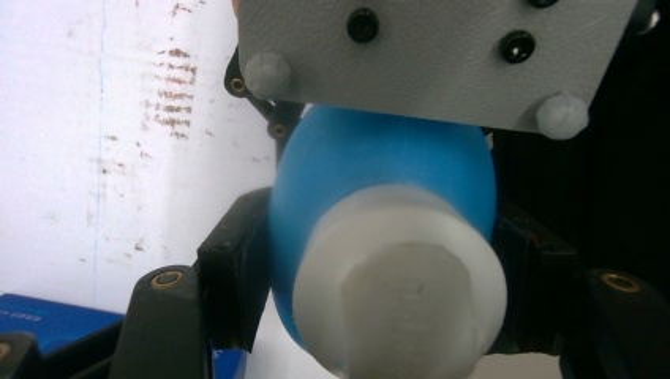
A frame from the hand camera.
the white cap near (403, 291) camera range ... 5.0 centimetres
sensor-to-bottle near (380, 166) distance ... 7.1 centimetres
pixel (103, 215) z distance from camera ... 31.5 centimetres
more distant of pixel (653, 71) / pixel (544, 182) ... Pixel (544, 182)
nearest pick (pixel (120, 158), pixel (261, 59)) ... Pixel (261, 59)
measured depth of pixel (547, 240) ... 7.3 centimetres
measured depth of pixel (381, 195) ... 6.3 centimetres
